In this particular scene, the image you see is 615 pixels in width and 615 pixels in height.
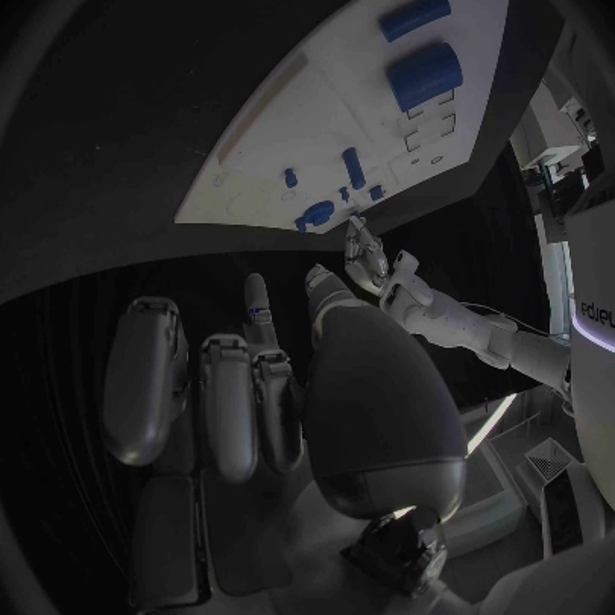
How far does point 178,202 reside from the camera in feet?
0.68

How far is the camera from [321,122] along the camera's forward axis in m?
0.16

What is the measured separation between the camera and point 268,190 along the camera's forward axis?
26.1 centimetres

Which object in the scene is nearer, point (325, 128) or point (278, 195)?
point (325, 128)

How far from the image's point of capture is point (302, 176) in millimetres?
235

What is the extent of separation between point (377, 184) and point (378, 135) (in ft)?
0.42

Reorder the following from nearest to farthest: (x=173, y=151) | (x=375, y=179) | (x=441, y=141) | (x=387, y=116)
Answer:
(x=173, y=151), (x=387, y=116), (x=441, y=141), (x=375, y=179)

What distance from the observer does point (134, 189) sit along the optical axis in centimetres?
15.1

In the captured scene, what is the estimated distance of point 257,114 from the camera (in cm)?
13.3

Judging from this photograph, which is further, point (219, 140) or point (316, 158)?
point (316, 158)

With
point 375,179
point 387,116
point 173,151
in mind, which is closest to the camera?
point 173,151

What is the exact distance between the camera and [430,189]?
43.7 centimetres

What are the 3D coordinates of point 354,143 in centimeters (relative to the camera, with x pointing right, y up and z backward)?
(5.3, 14.8, -19.9)

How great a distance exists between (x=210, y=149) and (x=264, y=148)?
56mm

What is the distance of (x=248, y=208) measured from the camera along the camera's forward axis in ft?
0.94

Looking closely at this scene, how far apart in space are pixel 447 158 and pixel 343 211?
23.4 cm

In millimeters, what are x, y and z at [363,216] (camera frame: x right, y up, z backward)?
(149, 195, -513)

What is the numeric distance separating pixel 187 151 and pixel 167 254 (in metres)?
0.20

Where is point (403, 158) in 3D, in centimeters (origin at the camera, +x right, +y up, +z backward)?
(14.7, 18.5, -26.5)

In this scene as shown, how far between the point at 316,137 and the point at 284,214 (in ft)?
0.60

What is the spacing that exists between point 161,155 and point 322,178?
0.19m

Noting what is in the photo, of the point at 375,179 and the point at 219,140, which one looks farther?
the point at 375,179

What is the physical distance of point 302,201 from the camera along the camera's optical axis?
0.33 m
